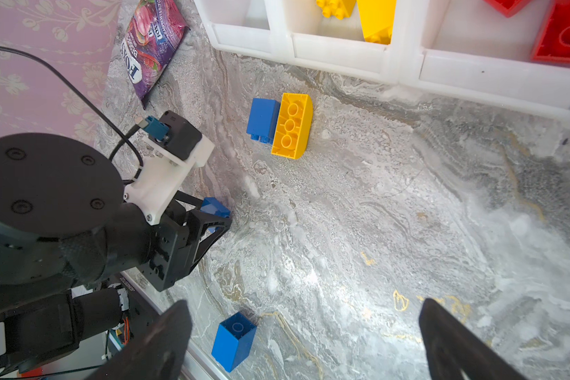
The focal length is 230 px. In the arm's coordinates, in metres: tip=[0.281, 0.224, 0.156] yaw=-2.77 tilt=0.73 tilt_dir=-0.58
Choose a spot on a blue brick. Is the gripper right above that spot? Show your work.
Blue brick: at (235, 335)
Going straight down, the gripper lands at: (373, 254)
Error right in the picture ≈ -0.151 m
Error up in the picture ≈ -0.093 m
Picture right, in the arm's axes = (cos(yaw), sin(yaw)) = (cos(-2.77), sin(-2.77)) = (-0.932, -0.363)
Picture up, in the arm's axes = (-sin(yaw), cos(yaw)) = (0.363, -0.932)
Move = error right · picture right + error up · picture up = -0.151 · (-0.932, -0.363) + (-0.093) · (0.363, -0.932) = (0.107, 0.141) m
New position = tip + move = (0.281, 0.224) + (0.107, 0.141) = (0.388, 0.365) m
Distance to move = √(0.107² + 0.141²) = 0.177 m
Lined up (within 0.02 m)? 0.177 ≥ 0.02, so no
